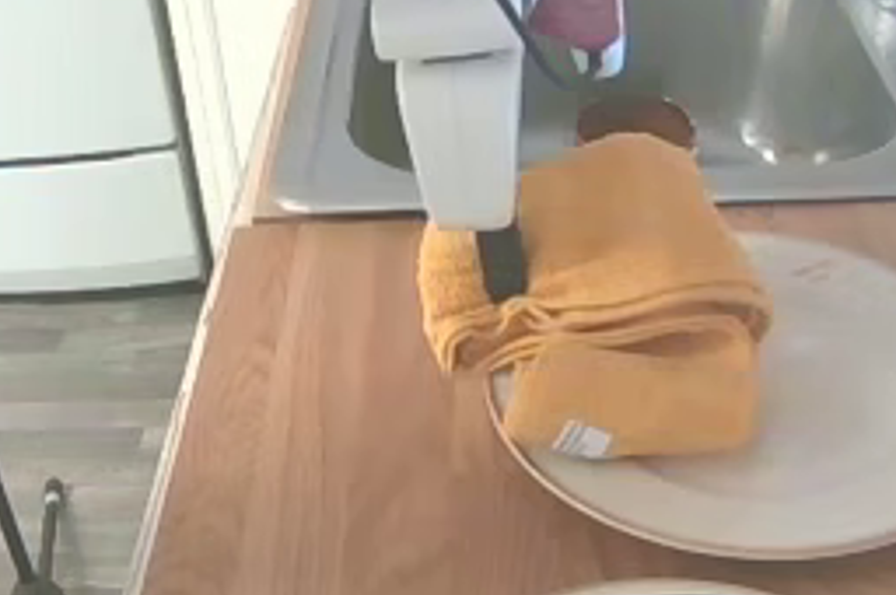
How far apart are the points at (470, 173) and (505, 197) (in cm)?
1.9
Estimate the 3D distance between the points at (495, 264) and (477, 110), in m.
0.155
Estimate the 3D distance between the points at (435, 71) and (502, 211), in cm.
6.8
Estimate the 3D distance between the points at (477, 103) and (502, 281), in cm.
16.9
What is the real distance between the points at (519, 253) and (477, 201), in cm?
12.0
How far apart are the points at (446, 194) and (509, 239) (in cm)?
11.6
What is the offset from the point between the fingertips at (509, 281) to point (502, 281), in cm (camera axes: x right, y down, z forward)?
-0.5, -0.1, -1.2
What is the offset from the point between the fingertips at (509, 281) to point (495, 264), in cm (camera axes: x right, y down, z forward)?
-1.0, -1.0, -2.0
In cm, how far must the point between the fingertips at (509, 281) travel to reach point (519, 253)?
3.2
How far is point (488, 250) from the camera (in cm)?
70.1
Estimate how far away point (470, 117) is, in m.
0.572
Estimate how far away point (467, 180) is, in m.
0.584
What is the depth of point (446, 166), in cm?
58.3
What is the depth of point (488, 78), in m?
0.569
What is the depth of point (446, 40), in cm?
56.5
